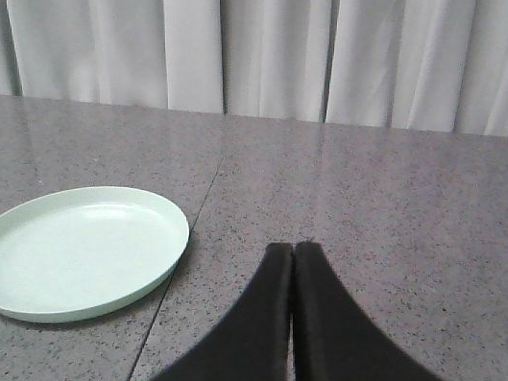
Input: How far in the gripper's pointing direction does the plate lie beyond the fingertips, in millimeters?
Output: 270mm
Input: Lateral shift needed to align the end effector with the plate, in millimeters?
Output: left by 193mm
